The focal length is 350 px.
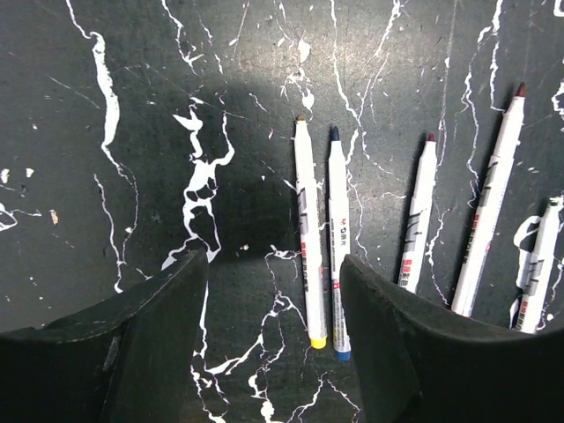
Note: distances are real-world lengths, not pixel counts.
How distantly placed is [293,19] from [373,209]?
0.328ft

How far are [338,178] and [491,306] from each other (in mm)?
132

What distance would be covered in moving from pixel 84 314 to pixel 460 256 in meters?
0.192

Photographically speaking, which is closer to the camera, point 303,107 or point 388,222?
point 303,107

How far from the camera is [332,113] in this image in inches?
6.58

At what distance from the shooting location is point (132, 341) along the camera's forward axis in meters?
0.074

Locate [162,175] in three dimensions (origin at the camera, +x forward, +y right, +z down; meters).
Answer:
(0.171, -0.056, -0.019)

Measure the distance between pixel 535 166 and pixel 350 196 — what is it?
10.2 cm

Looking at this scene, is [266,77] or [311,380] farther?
[311,380]

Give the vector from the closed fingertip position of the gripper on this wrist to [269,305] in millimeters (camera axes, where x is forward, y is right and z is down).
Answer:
(50, -2, 34)

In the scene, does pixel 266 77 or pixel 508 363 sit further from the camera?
pixel 266 77

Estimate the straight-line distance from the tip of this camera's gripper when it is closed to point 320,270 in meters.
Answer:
0.045

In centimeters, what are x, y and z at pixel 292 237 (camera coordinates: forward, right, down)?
(18.7, 0.9, 1.3)

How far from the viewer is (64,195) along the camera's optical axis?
170 millimetres

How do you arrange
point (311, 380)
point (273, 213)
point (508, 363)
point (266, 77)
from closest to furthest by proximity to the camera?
point (508, 363), point (266, 77), point (273, 213), point (311, 380)

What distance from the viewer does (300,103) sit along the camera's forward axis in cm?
16.5

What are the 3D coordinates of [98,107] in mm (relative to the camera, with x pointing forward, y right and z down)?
(159, -82, -49)

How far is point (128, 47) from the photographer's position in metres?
0.152

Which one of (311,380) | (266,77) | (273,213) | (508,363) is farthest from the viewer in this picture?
(311,380)

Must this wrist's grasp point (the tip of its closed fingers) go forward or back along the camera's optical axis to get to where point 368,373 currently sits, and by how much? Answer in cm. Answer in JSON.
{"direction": "back", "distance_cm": 5.0}

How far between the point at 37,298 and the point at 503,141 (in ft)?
0.847

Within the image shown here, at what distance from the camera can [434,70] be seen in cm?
16.4

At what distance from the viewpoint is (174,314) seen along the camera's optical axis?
0.103 m

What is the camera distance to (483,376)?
0.162 feet

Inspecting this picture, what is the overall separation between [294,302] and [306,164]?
3.20 inches

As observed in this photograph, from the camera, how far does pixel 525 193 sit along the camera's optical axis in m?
0.188

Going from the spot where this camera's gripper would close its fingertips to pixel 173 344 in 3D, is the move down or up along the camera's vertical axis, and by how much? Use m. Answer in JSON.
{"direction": "down", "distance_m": 0.020}
